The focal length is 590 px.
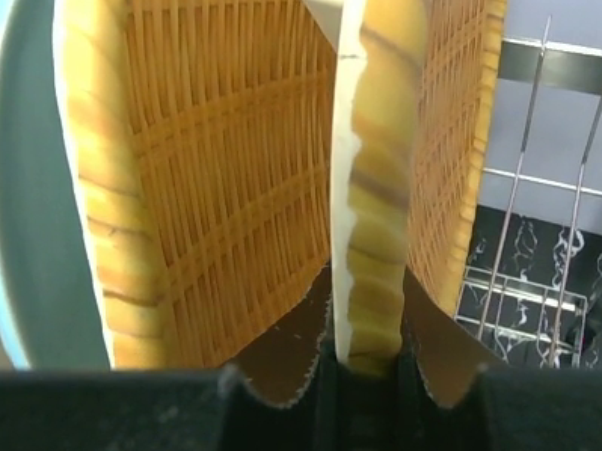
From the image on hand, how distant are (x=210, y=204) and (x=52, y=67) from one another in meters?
0.05

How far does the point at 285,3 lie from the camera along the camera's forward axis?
170 mm

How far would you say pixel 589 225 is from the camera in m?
0.59

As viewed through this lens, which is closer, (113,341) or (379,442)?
(379,442)

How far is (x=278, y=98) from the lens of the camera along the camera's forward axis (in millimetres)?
179

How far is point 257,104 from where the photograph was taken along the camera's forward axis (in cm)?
16.9

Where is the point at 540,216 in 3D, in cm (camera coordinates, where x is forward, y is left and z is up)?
(61.2, -25.8, 0.9)

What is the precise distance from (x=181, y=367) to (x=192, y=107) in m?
0.06

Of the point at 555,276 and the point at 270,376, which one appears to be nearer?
the point at 270,376

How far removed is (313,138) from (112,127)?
0.336 ft

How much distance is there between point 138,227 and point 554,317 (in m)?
0.53

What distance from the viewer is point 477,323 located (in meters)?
0.57

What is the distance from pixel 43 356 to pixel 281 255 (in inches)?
3.16

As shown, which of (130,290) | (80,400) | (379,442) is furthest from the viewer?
(130,290)

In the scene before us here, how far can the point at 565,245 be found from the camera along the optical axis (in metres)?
0.59

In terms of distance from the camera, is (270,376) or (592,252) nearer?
(270,376)

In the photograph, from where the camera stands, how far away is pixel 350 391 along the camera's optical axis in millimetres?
92

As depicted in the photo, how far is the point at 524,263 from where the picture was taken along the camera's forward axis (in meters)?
0.59

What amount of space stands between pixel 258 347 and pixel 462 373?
1.23 inches

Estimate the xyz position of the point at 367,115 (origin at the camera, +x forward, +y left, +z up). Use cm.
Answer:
(6.6, -0.8, 1.2)

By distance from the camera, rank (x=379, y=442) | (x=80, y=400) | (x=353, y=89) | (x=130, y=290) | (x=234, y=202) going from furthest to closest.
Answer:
(x=234, y=202), (x=130, y=290), (x=379, y=442), (x=353, y=89), (x=80, y=400)

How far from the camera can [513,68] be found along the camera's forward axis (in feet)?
0.92

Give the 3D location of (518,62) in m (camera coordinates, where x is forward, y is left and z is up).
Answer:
(0.278, -0.107, 0.081)
